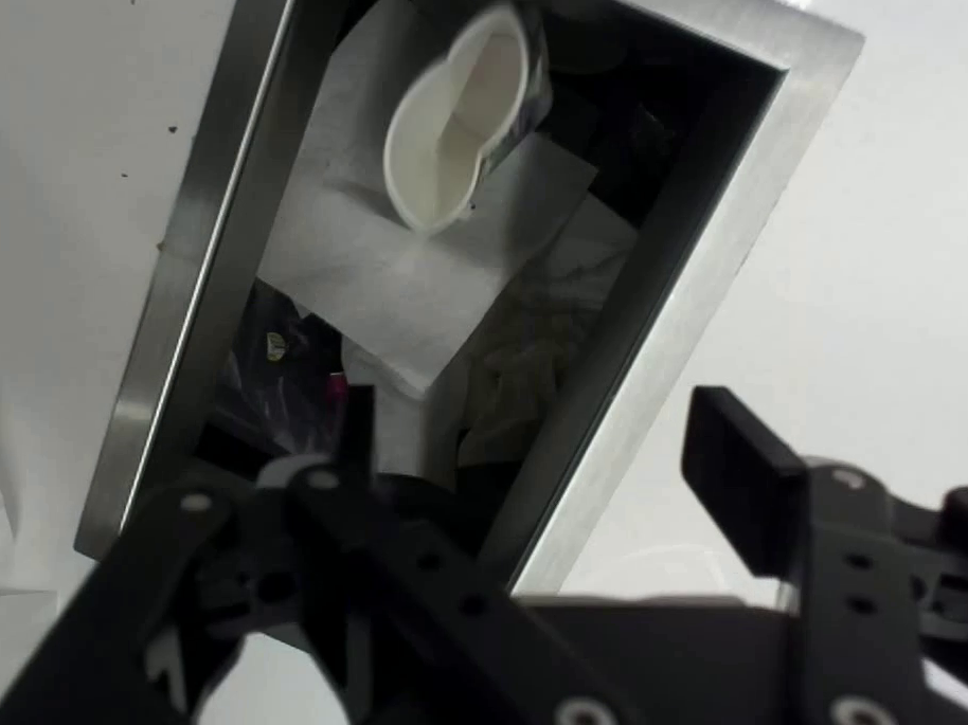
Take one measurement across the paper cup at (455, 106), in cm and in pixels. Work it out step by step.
Actual size: about 6.2 cm
Opposite edges: (416, 76), (512, 151)
Size in the image = sqrt((512 - 416)^2 + (151 - 76)^2) = 122 px
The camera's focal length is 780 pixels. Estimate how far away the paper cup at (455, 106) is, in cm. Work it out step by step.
Depth = focal length * actual size / size in the image = 780 * 6.2 / 122 = 39.6 cm
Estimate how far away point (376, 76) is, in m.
0.418
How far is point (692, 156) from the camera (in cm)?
29.5
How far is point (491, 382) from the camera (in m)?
0.442
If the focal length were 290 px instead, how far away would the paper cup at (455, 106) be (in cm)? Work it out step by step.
Depth = focal length * actual size / size in the image = 290 * 6.2 / 122 = 14.7 cm
